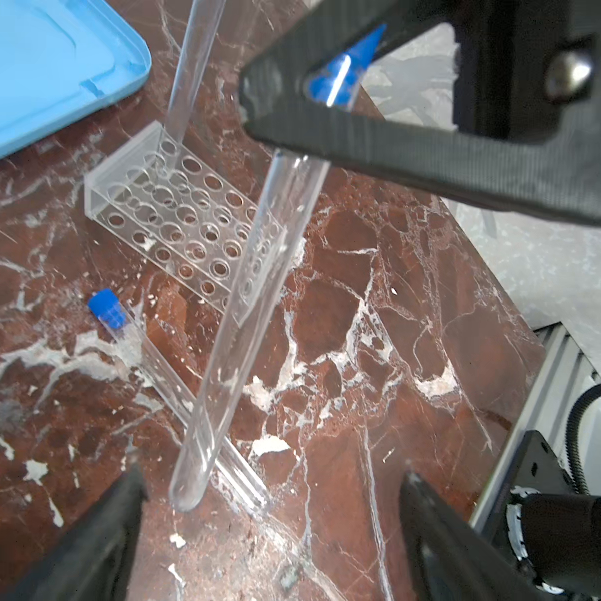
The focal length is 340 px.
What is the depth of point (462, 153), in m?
0.066
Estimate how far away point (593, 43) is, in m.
0.056
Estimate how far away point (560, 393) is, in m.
0.420
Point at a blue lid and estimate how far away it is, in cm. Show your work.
Position in the image: (105, 307)
Opposite edges: (96, 293), (120, 326)
Size in the image = sqrt((120 - 96)^2 + (326 - 293)^2) = 41 px
Physical size ≈ 2.3 cm
Distance = focal length * physical size / size in the image = 340 * 2.3 / 41 = 19.1 cm
